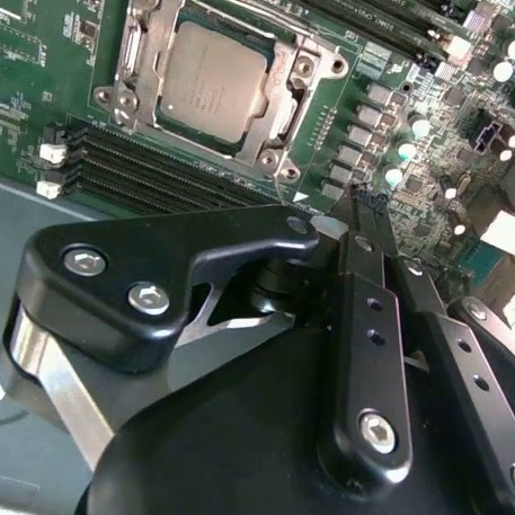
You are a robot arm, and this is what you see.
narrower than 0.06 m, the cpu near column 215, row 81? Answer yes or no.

yes

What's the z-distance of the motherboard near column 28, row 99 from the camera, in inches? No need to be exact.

8 in

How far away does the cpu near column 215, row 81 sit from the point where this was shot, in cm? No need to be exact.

19 cm

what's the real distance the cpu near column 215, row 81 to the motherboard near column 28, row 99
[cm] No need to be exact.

9 cm

